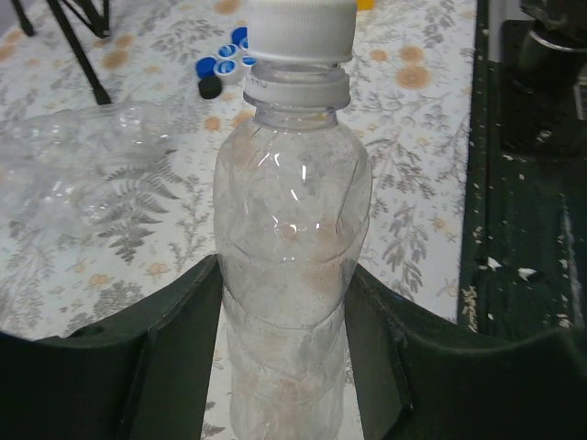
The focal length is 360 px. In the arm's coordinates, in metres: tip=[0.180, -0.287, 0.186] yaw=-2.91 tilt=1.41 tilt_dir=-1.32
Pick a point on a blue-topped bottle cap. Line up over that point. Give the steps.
Blue-topped bottle cap: pixel (227, 52)
Spot straight below the gripper: (282, 266)
Error right in the image ≈ -0.094 m
Error up in the image ≈ 0.363 m
Image right, in the arm's axes = (cos(yaw), sin(yaw)) = (cos(-2.91), sin(-2.91)) = (-0.973, -0.230)
Image up, in the arm's axes = (-sin(yaw), cos(yaw)) = (0.230, -0.973)
Move = error right × image right + error up × image up = -0.094 × (-0.973, -0.230) + 0.363 × (0.230, -0.973) = (0.175, -0.332) m
Target = tip + move = (0.180, -0.287) + (0.175, -0.332) = (0.355, -0.619) m
Length of the move = √(0.175² + (-0.332)²) = 0.375 m
Lined up before the move (within 0.02 m)? 0.375 ≥ 0.02, so no
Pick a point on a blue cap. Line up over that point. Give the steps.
Blue cap: pixel (204, 66)
Spot straight below the gripper: (282, 266)
Error right in the image ≈ -0.121 m
Error up in the image ≈ 0.342 m
Image right, in the arm's axes = (cos(yaw), sin(yaw)) = (cos(-2.91), sin(-2.91)) = (-0.973, -0.230)
Image up, in the arm's axes = (-sin(yaw), cos(yaw)) = (0.230, -0.973)
Move = error right × image right + error up × image up = -0.121 × (-0.973, -0.230) + 0.342 × (0.230, -0.973) = (0.196, -0.305) m
Target = tip + move = (0.180, -0.287) + (0.196, -0.305) = (0.376, -0.592) m
Length of the move = √(0.196² + (-0.305)²) = 0.363 m
Lined up before the move (within 0.02 m)? 0.363 ≥ 0.02, so no
